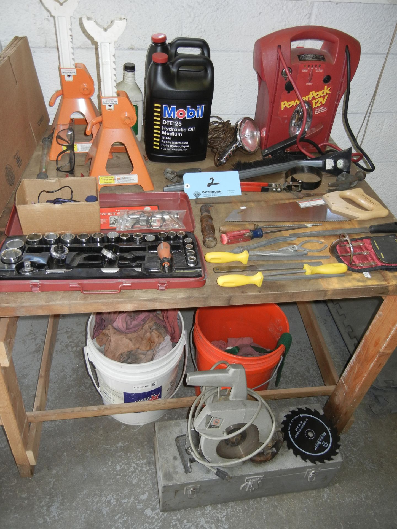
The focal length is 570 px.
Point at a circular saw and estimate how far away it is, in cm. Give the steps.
Position in the image: (228, 418)
Opposite edges: (219, 369), (237, 464)
Size in the image = √((237 − 219)² + (464 − 369)²) = 97 px
Real size ≈ 25.6 cm
Depth = focal length × real size ÷ size in the image = 570 × 25.6 ÷ 97 = 150.4 cm
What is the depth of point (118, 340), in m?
1.781
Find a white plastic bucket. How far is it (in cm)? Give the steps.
Position in the image: (136, 377)
Opposite edges: (89, 375), (182, 377)
Size in the image = √((182 − 89)² + (377 − 375)²) = 93 px
Real size ≈ 27.9 cm
Depth = focal length × real size ÷ size in the image = 570 × 27.9 ÷ 93 = 171.0 cm
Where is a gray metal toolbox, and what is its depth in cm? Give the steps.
Position in the image: (242, 474)
Opposite edges: (158, 473), (334, 474)
Size in the image = √((334 − 158)² + (474 − 473)²) = 176 px
Real size ≈ 50.8 cm
Depth = focal length × real size ÷ size in the image = 570 × 50.8 ÷ 176 = 164.5 cm
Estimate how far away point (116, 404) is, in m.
1.736
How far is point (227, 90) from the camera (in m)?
2.020
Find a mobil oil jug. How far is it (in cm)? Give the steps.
Position in the image: (178, 107)
Opposite edges: (173, 161), (184, 55)
Size in the image = √((184 − 173)² + (161 − 55)²) = 107 px
Real size ≈ 30.4 cm
Depth = focal length × real size ÷ size in the image = 570 × 30.4 ÷ 107 = 161.9 cm
